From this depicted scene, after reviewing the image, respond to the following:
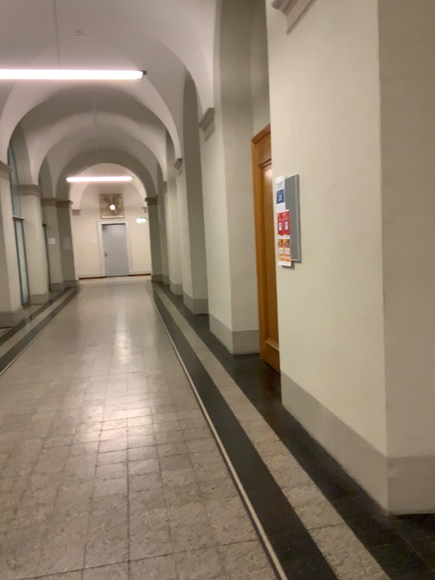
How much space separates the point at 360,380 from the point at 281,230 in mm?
1471

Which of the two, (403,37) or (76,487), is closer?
(403,37)

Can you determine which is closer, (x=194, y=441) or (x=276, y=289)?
(x=194, y=441)

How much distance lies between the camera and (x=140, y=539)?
2319 millimetres

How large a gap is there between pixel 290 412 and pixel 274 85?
8.34 feet

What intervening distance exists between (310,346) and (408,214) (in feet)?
4.30

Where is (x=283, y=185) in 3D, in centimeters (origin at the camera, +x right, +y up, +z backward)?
(49, 78, -356)

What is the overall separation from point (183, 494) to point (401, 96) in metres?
2.34

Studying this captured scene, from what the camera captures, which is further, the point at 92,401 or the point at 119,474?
the point at 92,401

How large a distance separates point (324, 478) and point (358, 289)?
113 cm

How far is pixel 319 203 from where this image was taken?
295cm

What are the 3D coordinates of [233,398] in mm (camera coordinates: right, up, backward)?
(140, -955, -4233)

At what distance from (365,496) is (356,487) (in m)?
0.10

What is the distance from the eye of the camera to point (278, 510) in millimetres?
2494

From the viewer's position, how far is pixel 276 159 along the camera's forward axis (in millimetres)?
3667

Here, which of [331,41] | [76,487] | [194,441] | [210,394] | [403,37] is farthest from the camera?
[210,394]

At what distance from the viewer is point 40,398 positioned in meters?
4.46

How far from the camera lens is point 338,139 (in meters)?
2.63

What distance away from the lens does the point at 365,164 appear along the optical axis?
7.74 feet

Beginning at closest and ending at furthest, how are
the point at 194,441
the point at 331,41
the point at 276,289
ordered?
the point at 331,41 < the point at 194,441 < the point at 276,289

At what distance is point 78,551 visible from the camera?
7.39ft

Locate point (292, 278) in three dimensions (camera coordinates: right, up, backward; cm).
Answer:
(56, 9, -358)

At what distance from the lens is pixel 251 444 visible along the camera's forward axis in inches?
130
